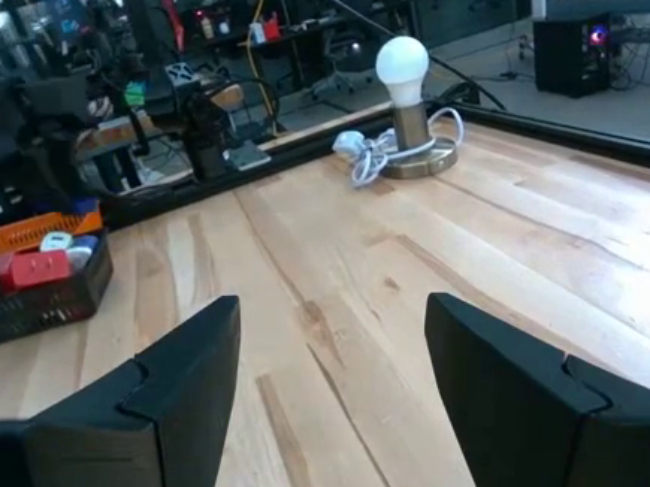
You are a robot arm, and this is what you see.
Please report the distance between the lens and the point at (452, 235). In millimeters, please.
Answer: 446 millimeters
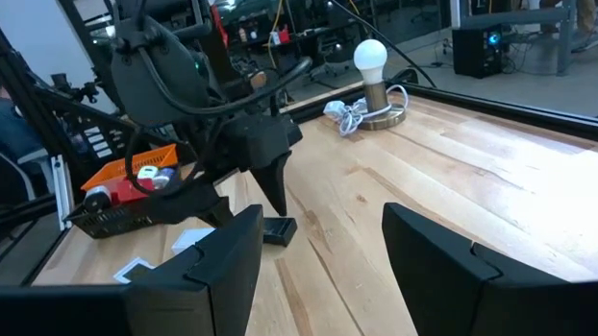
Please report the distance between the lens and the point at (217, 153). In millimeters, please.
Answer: 305 millimeters
